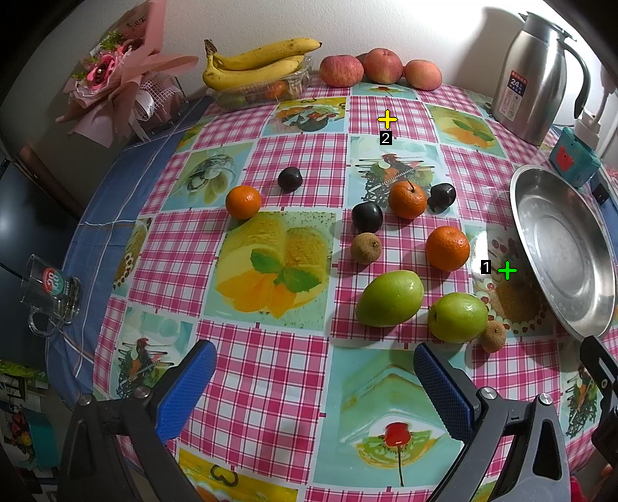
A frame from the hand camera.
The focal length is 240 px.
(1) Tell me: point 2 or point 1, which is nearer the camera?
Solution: Point 1.
